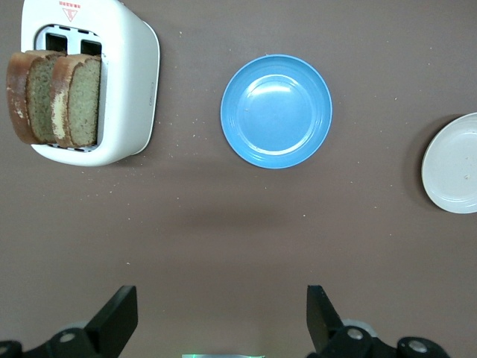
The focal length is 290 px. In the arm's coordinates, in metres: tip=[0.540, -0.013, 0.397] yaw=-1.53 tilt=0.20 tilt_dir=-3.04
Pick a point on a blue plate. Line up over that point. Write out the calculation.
Blue plate: pixel (276, 110)
Spot straight below the gripper: (232, 155)
Offset right in the picture: about 0.082 m
Offset up in the picture: about 0.083 m
Picture right, in the arm's axes = (cos(yaw), sin(yaw)) = (cos(-1.53), sin(-1.53)) = (0.041, -0.999)
Picture up, in the arm's axes = (-sin(yaw), cos(yaw)) = (0.999, 0.041)
Move = offset right * picture right + offset up * picture up = 0.082 * (0.041, -0.999) + 0.083 * (0.999, 0.041) = (0.086, -0.079) m
Goal = tip + move = (0.540, -0.013) + (0.086, -0.079) = (0.626, -0.092) m
Length of the move = sqrt(0.086^2 + (-0.079)^2) = 0.117 m
Already lined up (within 0.02 m)? 0.117 >= 0.02, so no
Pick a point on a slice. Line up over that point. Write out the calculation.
Slice: pixel (77, 72)
Spot straight below the gripper: (232, 155)
Offset right in the picture: about -0.160 m
Offset up in the picture: about 0.136 m
Picture right, in the arm's axes = (cos(yaw), sin(yaw)) = (cos(-1.53), sin(-1.53)) = (0.041, -0.999)
Picture up, in the arm's axes = (-sin(yaw), cos(yaw)) = (0.999, 0.041)
Move = offset right * picture right + offset up * picture up = -0.160 * (0.041, -0.999) + 0.136 * (0.999, 0.041) = (0.129, 0.165) m
Goal = tip + move = (0.540, -0.013) + (0.129, 0.165) = (0.669, 0.152) m
Length of the move = sqrt(0.129^2 + 0.165^2) = 0.209 m
Already lined up (within 0.02 m)? 0.209 >= 0.02, so no
